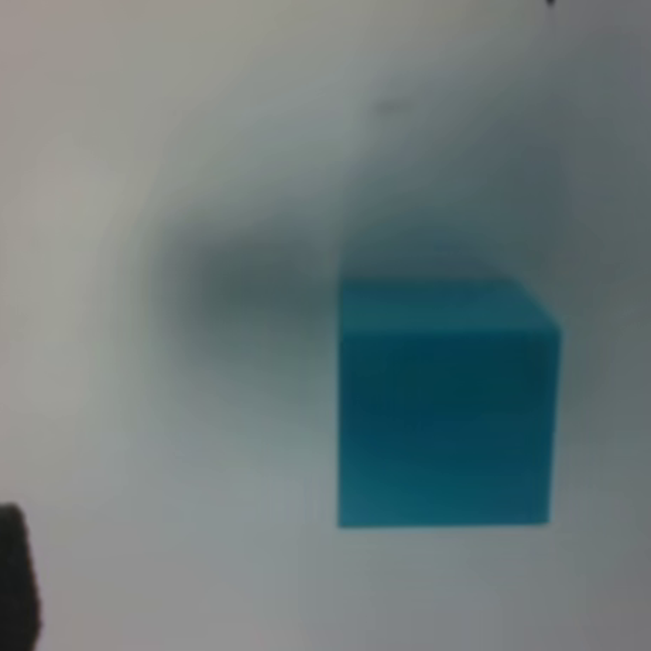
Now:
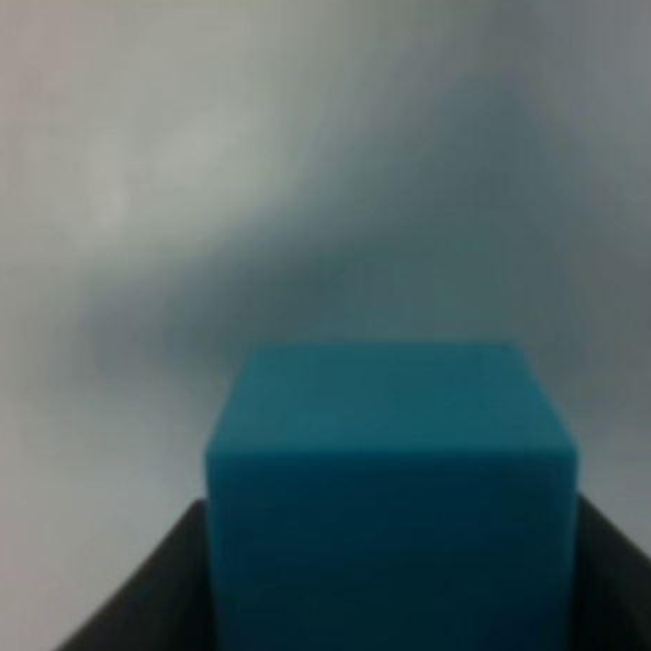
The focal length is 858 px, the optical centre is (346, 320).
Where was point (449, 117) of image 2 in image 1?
out of view
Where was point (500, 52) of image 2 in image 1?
out of view
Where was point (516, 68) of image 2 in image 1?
out of view
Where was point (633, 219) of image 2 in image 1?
out of view
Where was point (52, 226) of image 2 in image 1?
out of view
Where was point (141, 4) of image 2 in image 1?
out of view
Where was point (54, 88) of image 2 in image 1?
out of view
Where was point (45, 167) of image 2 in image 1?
out of view
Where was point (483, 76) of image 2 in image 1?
out of view
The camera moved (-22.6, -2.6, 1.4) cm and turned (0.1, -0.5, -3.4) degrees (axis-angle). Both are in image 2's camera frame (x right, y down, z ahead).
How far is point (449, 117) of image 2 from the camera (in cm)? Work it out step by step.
Same point in image 1: out of view, so can't triangulate
Depth ≈ 17.1 cm
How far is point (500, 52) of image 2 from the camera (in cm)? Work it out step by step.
Same point in image 1: out of view, so can't triangulate
Depth ≈ 16.9 cm
